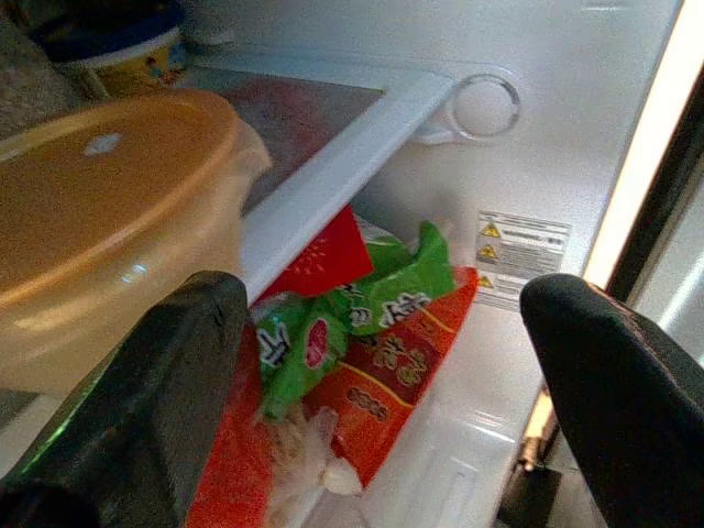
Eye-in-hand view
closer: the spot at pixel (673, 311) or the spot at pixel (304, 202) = The spot at pixel (304, 202)
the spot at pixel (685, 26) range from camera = 0.22 meters
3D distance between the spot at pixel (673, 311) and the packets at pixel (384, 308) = 0.21 meters
